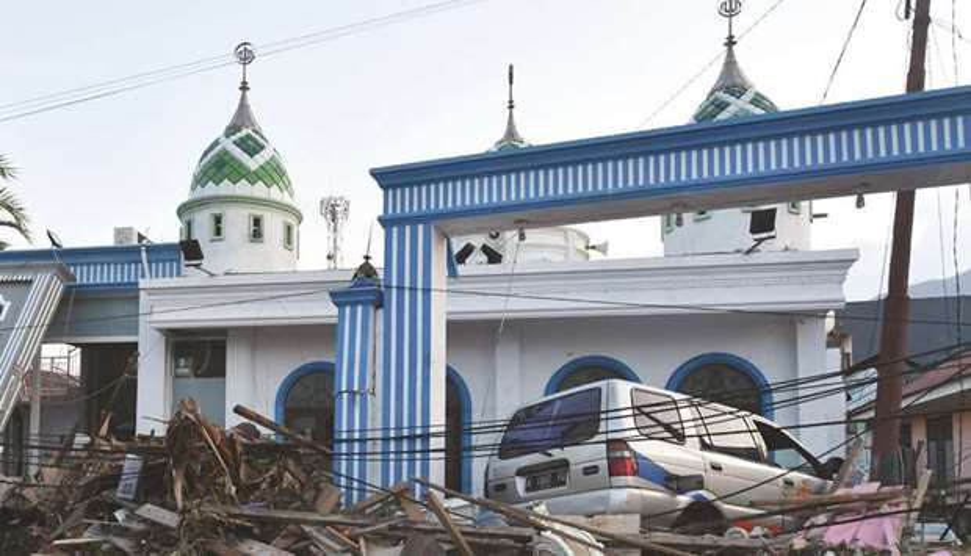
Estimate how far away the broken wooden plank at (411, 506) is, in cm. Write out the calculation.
Opposite edges: (398, 490), (418, 521)
True span ≈ 30.0 cm
Span in the image = √((418 − 398)² + (521 − 490)²) = 37 px
Focal length ≈ 980 px
Depth = focal length × true span ÷ span in the image = 980 × 30.0 ÷ 37 = 794.6 cm
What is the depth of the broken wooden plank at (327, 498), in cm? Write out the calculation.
Opposite edges: (327, 483), (327, 513)
True span ≈ 27.6 cm
Span in the image = 513 − 483 = 30 px
Depth = focal length × true span ÷ span in the image = 980 × 27.6 ÷ 30 = 901.6 cm
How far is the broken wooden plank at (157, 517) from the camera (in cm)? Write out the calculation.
Opposite edges: (135, 508), (179, 523)
True span ≈ 38.6 cm
Span in the image = √((179 − 135)² + (523 − 508)²) = 46 px
Depth = focal length × true span ÷ span in the image = 980 × 38.6 ÷ 46 = 822.3 cm
